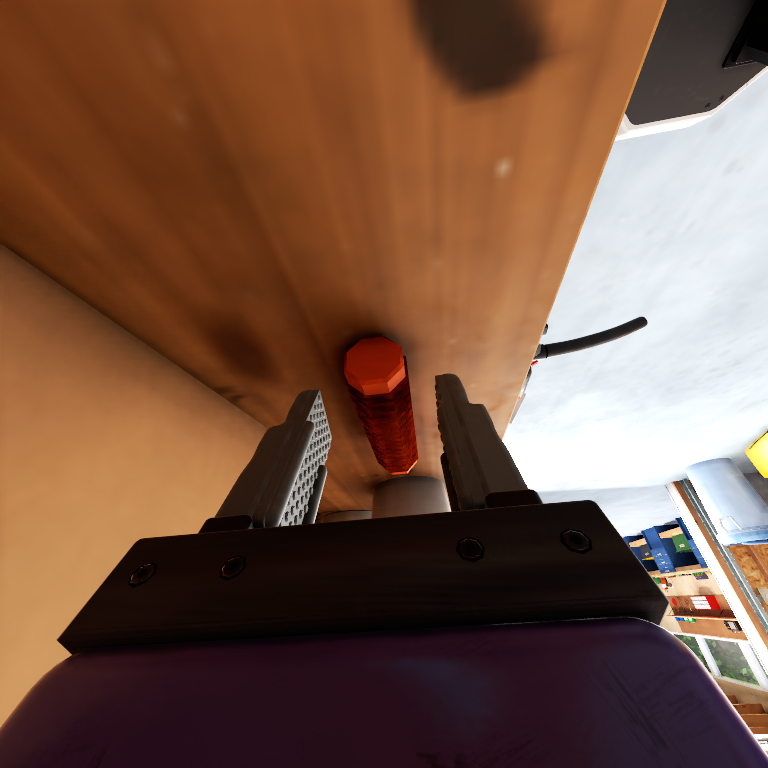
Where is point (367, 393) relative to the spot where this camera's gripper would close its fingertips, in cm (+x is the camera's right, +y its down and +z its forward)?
(-0.6, -0.7, -0.4)

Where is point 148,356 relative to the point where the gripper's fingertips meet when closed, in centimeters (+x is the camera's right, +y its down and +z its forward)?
(-11.1, -2.5, 0.1)

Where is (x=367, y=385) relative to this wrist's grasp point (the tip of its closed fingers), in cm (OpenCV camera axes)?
(-0.6, -1.1, -0.9)

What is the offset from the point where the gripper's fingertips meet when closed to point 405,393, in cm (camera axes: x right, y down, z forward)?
(1.2, -0.7, 0.9)

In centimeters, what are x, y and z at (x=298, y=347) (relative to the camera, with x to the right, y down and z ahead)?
(-4.3, -1.8, 16.2)

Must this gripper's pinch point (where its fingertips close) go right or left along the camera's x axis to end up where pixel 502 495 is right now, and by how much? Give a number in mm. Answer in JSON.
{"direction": "right", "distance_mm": 29}

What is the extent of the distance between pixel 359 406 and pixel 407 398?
0.083 ft

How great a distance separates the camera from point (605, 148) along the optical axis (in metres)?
0.10

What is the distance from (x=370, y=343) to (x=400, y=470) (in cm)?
11.5

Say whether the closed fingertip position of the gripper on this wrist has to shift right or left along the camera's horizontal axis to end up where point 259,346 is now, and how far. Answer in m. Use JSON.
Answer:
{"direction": "left", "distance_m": 0.060}

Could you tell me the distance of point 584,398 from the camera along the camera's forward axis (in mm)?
2190

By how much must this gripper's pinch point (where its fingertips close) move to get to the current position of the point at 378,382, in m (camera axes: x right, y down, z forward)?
(-0.001, -0.012, -0.010)

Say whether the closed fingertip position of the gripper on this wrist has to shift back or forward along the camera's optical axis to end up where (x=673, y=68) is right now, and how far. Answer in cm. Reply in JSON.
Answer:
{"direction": "forward", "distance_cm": 48.1}

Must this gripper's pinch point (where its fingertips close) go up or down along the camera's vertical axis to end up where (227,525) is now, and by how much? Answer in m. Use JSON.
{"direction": "down", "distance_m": 0.024}

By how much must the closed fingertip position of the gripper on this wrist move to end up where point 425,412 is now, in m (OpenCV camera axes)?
(0.030, 0.008, 0.071)

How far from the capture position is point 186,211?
4.13 inches

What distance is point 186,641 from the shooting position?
0.168 ft

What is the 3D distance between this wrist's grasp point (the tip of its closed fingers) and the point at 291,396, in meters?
0.07

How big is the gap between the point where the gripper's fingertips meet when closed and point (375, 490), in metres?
0.22
